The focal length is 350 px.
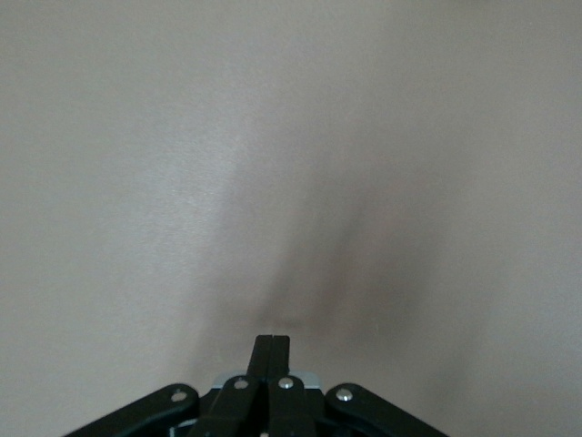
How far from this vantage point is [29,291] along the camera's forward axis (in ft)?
0.522

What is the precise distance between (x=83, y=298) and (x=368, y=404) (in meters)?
0.134

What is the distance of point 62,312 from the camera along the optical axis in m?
0.161

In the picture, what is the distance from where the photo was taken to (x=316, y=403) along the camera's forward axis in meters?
0.114

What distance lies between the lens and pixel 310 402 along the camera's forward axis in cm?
11.4

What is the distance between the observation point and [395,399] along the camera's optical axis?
0.577ft

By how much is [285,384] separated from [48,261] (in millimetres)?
123

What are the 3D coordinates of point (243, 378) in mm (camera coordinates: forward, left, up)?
(121, 17, -54)

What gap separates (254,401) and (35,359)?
0.384 ft

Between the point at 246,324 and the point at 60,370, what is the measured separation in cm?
8.9

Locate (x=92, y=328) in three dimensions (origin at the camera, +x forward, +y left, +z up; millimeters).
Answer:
(162, 94, -49)

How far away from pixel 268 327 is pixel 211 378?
0.119 feet

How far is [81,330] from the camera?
0.532 ft

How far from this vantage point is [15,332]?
15.9 centimetres

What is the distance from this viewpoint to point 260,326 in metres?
0.170

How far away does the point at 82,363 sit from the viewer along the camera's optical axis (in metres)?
0.163

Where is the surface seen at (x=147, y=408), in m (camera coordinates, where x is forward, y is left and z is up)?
(0.104, 0.043, -0.055)
